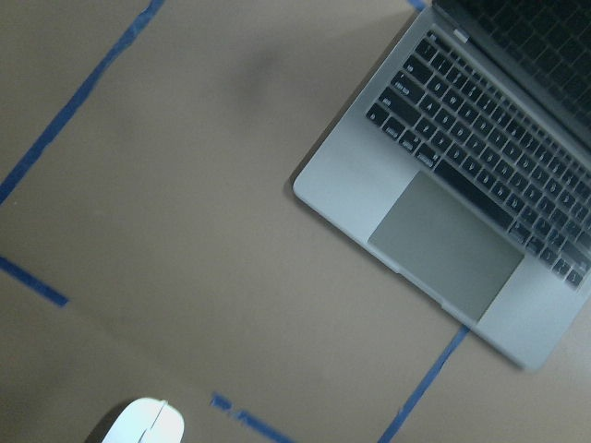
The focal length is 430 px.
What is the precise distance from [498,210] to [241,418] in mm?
304

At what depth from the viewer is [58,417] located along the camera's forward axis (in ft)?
1.17

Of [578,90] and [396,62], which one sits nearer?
[396,62]

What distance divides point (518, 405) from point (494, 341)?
72 millimetres

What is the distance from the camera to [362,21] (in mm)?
380

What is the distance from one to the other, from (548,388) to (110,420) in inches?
16.40

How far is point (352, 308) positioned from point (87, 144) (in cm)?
26.7

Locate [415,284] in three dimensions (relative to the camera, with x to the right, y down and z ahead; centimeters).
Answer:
(11.1, 5.7, 40.2)

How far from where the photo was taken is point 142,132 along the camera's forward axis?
35.5cm

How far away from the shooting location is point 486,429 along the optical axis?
423 millimetres

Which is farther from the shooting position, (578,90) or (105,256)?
(578,90)

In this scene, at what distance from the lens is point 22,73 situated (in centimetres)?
33.8

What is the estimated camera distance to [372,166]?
38.6 centimetres

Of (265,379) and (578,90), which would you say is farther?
(578,90)

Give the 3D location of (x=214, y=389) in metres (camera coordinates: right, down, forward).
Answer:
(-0.071, 0.144, 0.376)

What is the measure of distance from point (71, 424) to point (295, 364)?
0.637 ft

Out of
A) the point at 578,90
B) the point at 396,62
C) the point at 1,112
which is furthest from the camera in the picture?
the point at 578,90

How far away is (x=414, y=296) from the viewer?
402mm

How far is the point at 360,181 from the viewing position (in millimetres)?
385

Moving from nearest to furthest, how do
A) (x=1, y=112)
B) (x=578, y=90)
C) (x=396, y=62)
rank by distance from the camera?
(x=1, y=112)
(x=396, y=62)
(x=578, y=90)

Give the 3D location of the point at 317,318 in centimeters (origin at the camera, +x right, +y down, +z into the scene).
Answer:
(1.9, 8.6, 38.8)

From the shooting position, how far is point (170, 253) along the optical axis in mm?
364

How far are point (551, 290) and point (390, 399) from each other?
0.632ft
